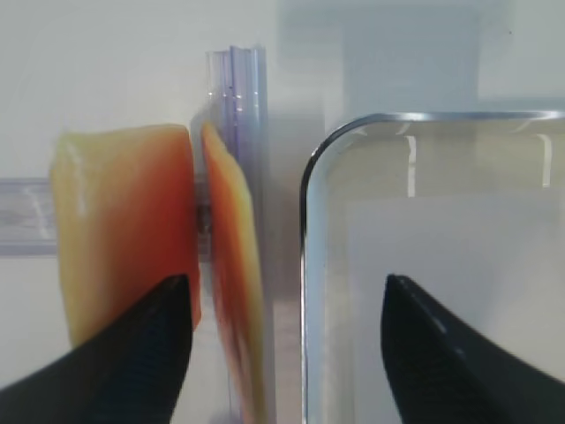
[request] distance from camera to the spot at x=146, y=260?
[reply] It's 11.7 cm away.
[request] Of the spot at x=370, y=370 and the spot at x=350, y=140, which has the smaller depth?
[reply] The spot at x=350, y=140 is closest.
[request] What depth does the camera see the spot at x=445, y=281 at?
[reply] Looks like 18.9 cm.
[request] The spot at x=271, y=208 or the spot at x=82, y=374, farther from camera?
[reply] Looks like the spot at x=271, y=208.
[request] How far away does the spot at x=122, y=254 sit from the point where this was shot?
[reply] About 10.3 cm.
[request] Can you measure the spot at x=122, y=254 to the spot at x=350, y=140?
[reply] Roughly 10.5 cm.
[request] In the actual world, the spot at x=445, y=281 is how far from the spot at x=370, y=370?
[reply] Roughly 5.5 cm in a straight line.
